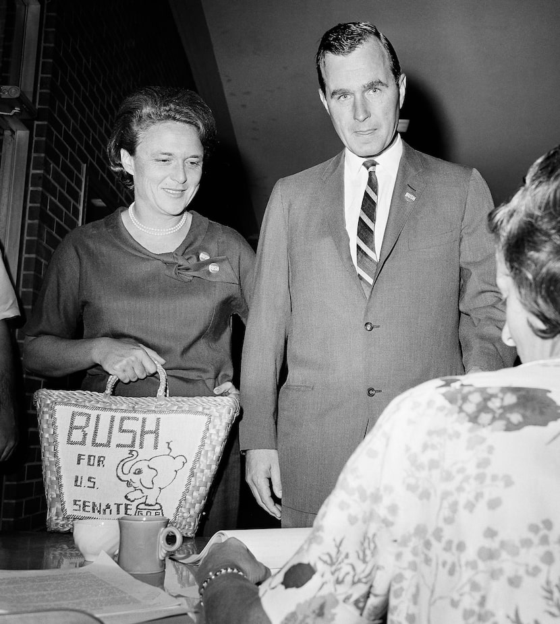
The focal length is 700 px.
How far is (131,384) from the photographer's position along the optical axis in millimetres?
1885

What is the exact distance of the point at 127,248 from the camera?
6.58 ft

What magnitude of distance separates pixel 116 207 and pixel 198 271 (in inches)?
97.9

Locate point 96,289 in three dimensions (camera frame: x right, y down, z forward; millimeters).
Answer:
(-511, -63, 1965)

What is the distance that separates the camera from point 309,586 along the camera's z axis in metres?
0.69

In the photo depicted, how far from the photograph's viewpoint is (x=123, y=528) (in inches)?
46.2

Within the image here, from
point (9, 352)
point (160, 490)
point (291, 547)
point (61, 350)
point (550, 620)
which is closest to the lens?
point (550, 620)

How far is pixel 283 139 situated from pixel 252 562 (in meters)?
6.71

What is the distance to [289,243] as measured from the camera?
1871mm

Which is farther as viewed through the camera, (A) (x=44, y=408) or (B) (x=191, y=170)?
(B) (x=191, y=170)

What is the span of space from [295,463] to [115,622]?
928 mm

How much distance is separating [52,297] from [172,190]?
1.51 feet

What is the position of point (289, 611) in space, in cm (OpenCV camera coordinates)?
(1, 29, 68)

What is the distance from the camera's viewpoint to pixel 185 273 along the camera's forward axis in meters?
1.98

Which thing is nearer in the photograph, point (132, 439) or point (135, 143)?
point (132, 439)

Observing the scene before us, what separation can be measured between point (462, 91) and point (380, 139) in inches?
189

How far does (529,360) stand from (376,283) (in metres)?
0.92

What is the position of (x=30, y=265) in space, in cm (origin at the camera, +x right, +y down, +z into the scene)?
(-109, -20, 307)

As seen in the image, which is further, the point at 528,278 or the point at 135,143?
the point at 135,143

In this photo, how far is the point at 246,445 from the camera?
1.76 m

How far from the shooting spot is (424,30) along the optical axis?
17.7ft

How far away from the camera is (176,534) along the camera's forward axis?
1.17 meters

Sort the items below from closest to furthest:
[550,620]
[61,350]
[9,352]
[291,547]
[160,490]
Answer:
[550,620] < [291,547] < [160,490] < [61,350] < [9,352]
